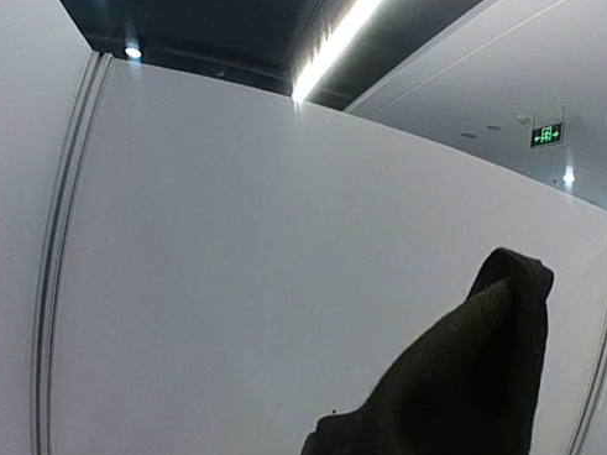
<question>am i right that point (298, 219) is further from camera than point (215, 3)
Return JSON.</question>
<answer>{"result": false}</answer>
<question>Need depth of point (257, 367) from the camera. Measure in centimetres. Return JSON.</question>
<answer>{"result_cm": 65.6}</answer>
<question>As seen in the photo, which lies farther from the camera: point (336, 327) or point (46, 197)? Return JSON.</question>
<answer>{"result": "point (336, 327)"}</answer>
<question>Report the depth value at point (345, 404). Measure in centimetres. Return JSON.</question>
<answer>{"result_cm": 68.9}</answer>
<question>Is the separation between point (517, 238) and the camera under 40 cm? Return JSON.</question>
<answer>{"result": false}</answer>
<question>How distant is point (517, 238) from point (345, 404) (centimetres)? Return JSON.</question>
<answer>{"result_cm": 46.8}</answer>
<question>What distance is there between point (46, 197) and point (215, 3) (centimetres)? Return JSON.</question>
<answer>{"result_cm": 249.5}</answer>
